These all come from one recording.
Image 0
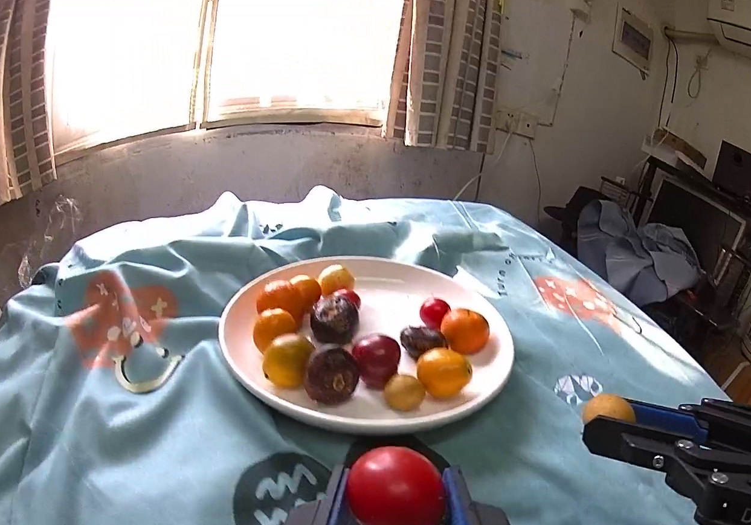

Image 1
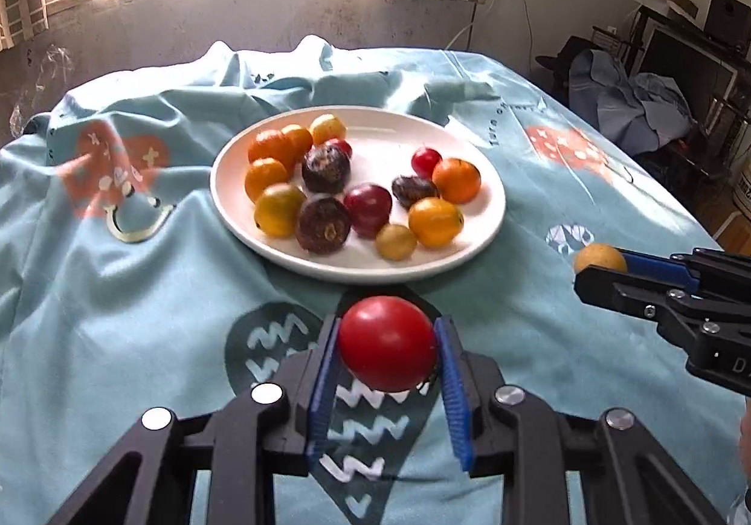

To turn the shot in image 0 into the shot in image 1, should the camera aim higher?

no

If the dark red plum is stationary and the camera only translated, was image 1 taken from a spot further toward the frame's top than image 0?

no

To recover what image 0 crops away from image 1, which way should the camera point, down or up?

down

